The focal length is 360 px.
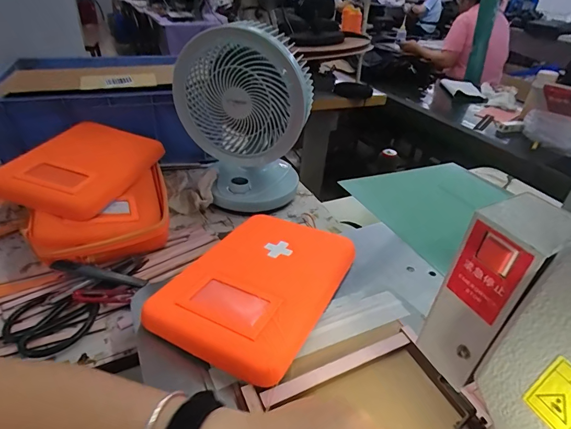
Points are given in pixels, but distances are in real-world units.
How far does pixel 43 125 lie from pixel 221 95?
1.360 feet

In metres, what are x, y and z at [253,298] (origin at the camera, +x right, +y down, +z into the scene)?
(-0.036, 0.097, 0.420)

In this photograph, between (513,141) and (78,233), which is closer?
(78,233)

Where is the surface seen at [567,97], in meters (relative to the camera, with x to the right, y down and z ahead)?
(0.798, -0.332, 1.030)

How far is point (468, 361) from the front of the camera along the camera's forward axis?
23.3 cm

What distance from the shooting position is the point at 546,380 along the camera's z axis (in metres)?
0.178

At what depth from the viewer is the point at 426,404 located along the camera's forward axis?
35.7 centimetres

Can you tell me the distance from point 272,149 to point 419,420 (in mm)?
439

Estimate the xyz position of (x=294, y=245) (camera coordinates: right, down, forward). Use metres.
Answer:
(0.012, 0.044, 0.512)

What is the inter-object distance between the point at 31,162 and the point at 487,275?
2.170ft

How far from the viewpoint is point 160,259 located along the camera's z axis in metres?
0.580

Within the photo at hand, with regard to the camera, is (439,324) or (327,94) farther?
(327,94)

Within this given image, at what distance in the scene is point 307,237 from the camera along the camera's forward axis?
1.742ft

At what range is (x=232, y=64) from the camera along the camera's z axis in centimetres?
56.1

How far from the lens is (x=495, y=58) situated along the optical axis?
1.926 meters

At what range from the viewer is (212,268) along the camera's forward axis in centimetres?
45.7

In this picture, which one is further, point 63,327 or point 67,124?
point 67,124

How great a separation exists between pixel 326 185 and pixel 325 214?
1.043m

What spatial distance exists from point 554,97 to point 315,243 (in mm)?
1018

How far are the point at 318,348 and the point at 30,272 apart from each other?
44.6 centimetres

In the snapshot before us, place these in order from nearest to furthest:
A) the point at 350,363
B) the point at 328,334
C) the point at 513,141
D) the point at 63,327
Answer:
the point at 350,363 < the point at 328,334 < the point at 63,327 < the point at 513,141

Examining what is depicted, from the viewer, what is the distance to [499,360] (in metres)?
0.200

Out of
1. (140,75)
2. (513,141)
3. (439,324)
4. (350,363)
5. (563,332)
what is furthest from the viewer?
(513,141)
